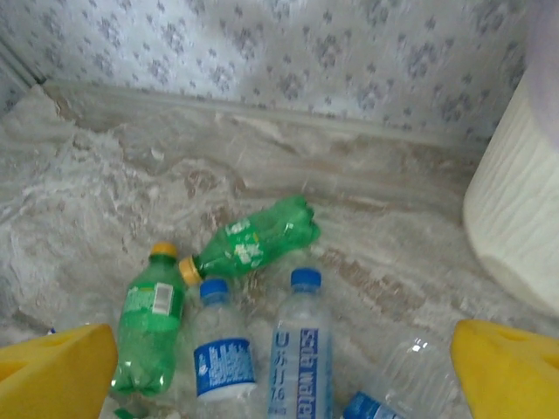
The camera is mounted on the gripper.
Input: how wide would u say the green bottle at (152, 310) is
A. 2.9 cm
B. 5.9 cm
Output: B
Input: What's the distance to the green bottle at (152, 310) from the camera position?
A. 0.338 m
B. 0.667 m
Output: A
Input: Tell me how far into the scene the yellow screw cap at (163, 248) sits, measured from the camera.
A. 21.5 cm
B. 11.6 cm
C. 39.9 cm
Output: C
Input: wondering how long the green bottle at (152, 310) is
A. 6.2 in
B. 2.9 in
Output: A
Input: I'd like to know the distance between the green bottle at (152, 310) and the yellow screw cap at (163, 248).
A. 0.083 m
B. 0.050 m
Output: A
